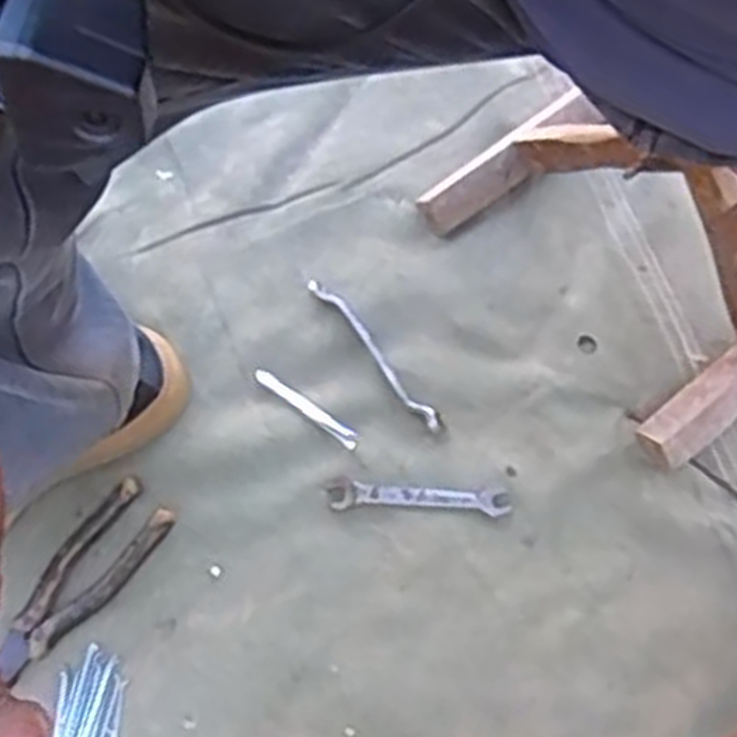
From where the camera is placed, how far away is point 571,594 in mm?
704

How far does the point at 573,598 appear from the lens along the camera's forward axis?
70.2 cm

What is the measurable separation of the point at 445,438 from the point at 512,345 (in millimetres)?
87

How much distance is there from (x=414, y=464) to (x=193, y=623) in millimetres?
174

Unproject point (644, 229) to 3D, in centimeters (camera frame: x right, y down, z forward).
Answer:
(20.1, -10.1, 79.6)

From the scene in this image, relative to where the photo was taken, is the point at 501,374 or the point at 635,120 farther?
the point at 501,374

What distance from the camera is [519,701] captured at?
26.74 inches

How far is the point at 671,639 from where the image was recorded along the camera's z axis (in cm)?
68.9

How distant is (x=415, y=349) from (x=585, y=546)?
0.174 meters

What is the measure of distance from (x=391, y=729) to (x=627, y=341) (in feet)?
1.011

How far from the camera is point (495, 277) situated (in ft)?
2.576

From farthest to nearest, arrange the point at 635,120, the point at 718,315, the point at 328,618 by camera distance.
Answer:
1. the point at 718,315
2. the point at 328,618
3. the point at 635,120

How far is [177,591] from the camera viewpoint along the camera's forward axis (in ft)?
2.274

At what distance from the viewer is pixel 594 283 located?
787 mm

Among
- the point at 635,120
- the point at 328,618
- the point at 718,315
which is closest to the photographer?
the point at 635,120

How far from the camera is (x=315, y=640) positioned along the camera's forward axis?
0.693 metres

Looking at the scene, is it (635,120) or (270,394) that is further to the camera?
(270,394)

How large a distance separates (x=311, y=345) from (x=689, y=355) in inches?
10.35

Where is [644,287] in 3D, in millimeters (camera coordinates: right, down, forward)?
(198, -58, 785)

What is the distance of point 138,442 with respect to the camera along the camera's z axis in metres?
0.721

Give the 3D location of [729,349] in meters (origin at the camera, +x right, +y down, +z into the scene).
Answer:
(0.249, -0.013, 0.756)

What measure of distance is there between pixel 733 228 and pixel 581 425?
0.291 m

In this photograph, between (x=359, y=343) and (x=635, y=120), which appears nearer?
(x=635, y=120)
